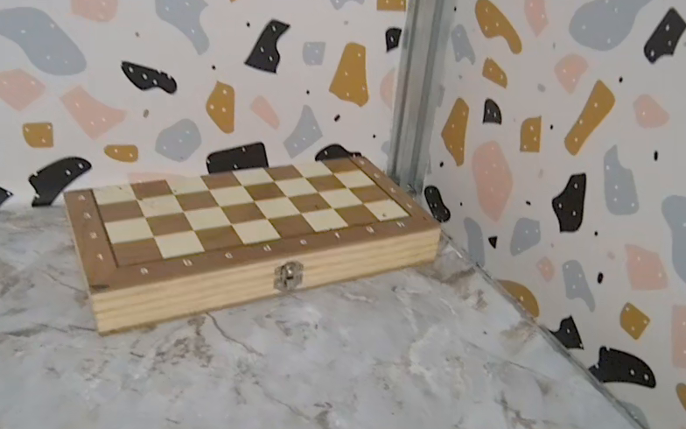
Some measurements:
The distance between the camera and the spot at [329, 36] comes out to 543 mm.
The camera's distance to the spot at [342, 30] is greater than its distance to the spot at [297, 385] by 227 mm.
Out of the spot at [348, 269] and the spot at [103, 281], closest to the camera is the spot at [103, 281].
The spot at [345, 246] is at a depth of 396 mm.
